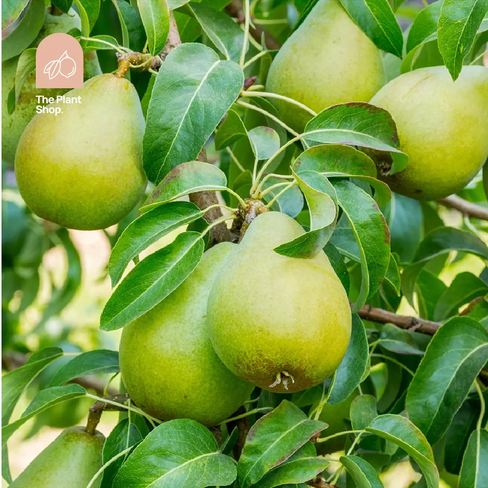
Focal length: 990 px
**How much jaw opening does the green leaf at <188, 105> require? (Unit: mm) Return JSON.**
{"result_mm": 37}

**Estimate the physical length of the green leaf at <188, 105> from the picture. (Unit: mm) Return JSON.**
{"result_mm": 72}

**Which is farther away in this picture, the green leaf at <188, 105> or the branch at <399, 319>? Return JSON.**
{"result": "branch"}

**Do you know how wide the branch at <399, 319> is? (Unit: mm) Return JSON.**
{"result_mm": 7}

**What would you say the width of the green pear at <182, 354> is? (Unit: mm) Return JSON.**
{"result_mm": 68}

